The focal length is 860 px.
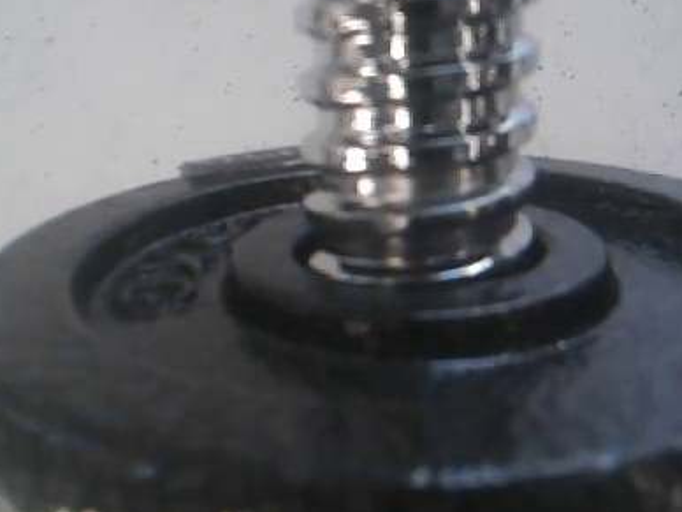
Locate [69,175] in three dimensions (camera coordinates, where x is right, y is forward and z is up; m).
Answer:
(-0.069, 0.229, 0.021)

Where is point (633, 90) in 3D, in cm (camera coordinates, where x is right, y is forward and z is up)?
(6.7, 19.4, 3.8)

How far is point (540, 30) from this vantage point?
0.658 feet

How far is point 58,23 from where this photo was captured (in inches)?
9.24

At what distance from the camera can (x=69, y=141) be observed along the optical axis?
0.230 meters

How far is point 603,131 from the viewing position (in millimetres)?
195

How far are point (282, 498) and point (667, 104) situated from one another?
0.521 ft

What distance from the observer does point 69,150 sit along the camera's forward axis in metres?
0.230

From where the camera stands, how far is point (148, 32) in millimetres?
228

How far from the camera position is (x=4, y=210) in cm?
23.2

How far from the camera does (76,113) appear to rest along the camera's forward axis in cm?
23.1

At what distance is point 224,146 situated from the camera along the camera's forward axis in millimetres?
219

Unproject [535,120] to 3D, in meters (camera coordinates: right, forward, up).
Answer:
(0.044, 0.193, 0.031)
